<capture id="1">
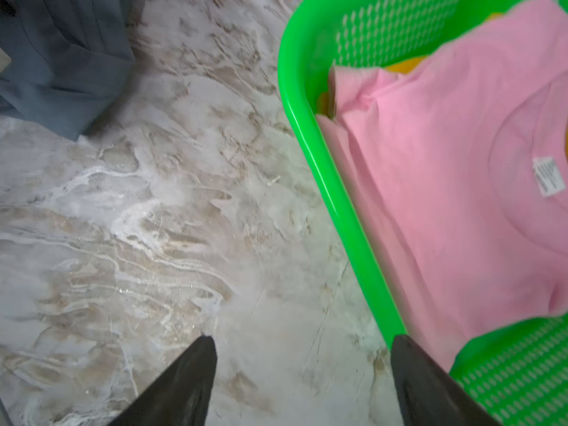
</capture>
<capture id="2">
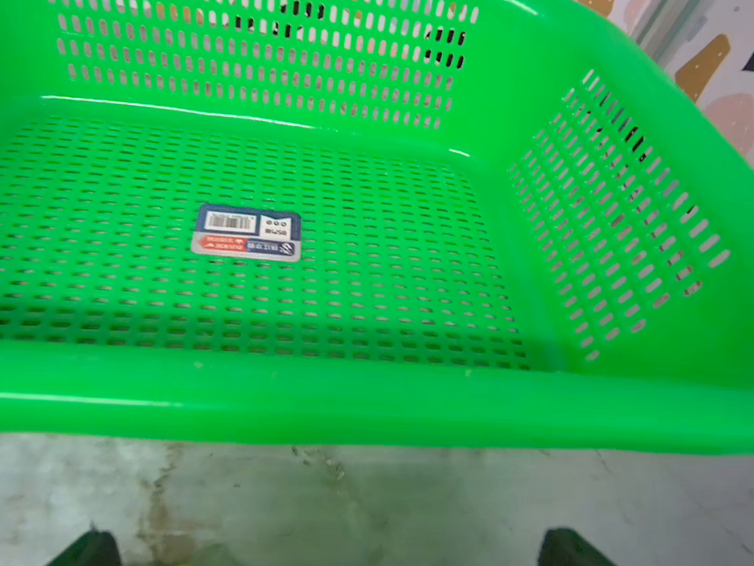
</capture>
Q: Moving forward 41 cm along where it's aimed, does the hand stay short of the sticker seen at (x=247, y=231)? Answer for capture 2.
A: No.
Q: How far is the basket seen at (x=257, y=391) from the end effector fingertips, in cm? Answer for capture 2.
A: The fingertips are 3.8 cm from the basket seen at (x=257, y=391).
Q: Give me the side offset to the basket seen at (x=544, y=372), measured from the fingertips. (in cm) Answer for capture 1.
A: Close to 22.4 cm right.
